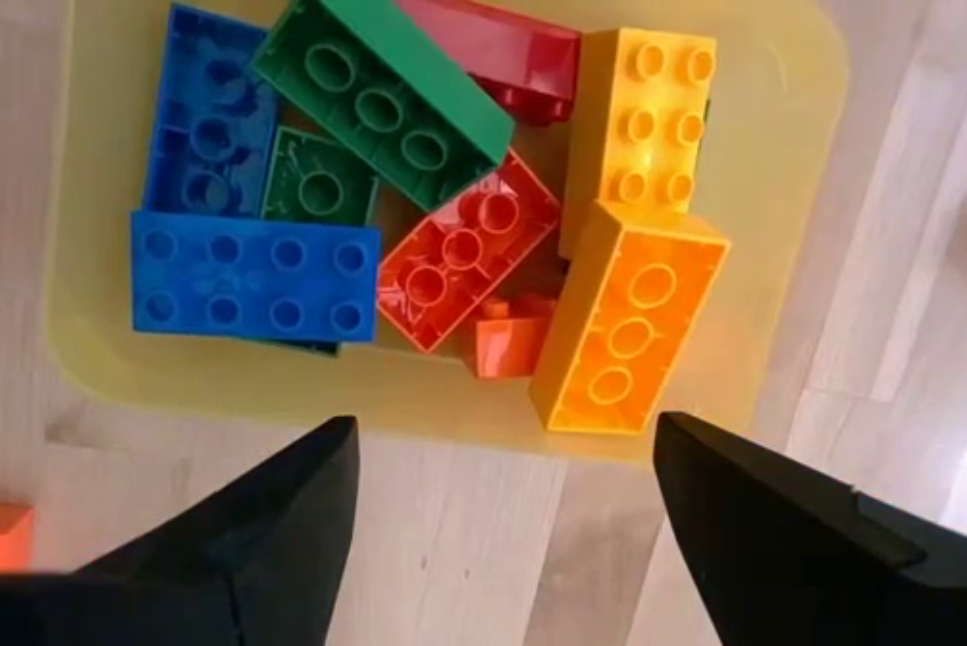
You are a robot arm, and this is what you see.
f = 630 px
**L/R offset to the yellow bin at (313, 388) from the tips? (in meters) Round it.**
left: 0.06 meters

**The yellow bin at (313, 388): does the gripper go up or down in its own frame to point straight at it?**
down

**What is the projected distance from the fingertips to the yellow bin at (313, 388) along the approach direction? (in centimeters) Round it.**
11 centimeters

